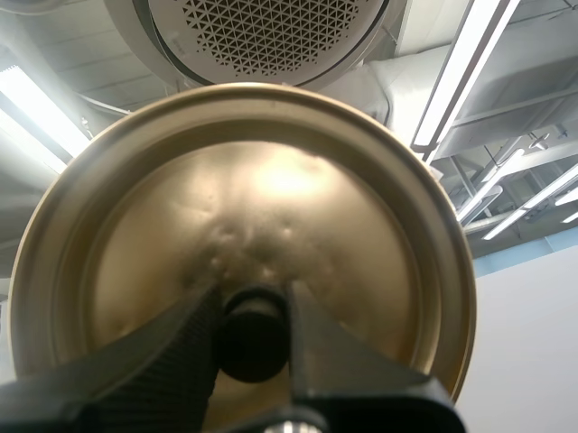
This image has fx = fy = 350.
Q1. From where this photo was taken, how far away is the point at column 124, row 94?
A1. 243 cm

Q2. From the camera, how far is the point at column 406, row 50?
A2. 224 cm

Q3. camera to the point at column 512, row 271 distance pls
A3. 60 cm

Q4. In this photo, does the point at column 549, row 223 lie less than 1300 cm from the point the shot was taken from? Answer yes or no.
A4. yes

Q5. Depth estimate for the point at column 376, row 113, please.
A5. 210 cm

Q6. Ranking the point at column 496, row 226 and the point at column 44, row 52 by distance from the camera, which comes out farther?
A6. the point at column 496, row 226

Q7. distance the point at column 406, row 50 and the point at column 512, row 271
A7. 204 cm

